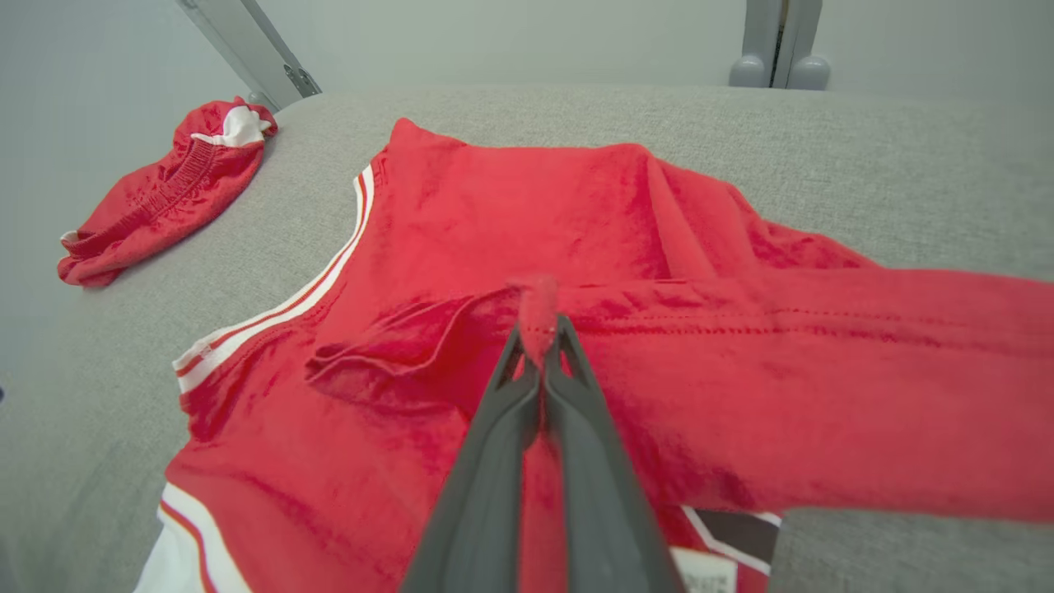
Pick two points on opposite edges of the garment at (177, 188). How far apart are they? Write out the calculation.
Real size ≈ 23.6 cm
Endpoints: (77, 284), (263, 107)
Size in the image = √((263 - 77)² + (284 - 107)²) = 257 px
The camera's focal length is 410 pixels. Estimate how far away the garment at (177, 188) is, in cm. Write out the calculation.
Distance from the camera = focal length × real size / size in the image = 410 × 23.6 / 257 = 37.6 cm
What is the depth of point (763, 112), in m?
0.243
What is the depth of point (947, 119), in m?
0.204
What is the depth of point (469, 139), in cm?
30.2
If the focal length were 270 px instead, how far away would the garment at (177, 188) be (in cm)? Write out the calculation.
Distance from the camera = focal length × real size / size in the image = 270 × 23.6 / 257 = 24.8 cm
